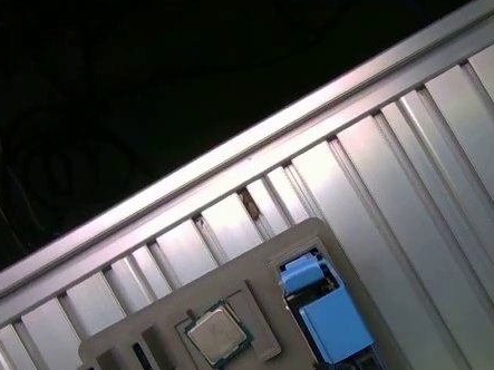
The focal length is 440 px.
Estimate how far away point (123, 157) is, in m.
1.145
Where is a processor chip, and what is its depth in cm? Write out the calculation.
Position in the image: (216, 332)
Edges: (198, 350), (237, 320)
Size in the image = √((237 − 198)² + (350 − 320)²) = 49 px
True size ≈ 3.5 cm
Distance from the camera = focal length × true size / size in the image = 440 × 3.5 / 49 = 31.4 cm
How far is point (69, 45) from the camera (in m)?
1.149
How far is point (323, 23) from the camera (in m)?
1.161
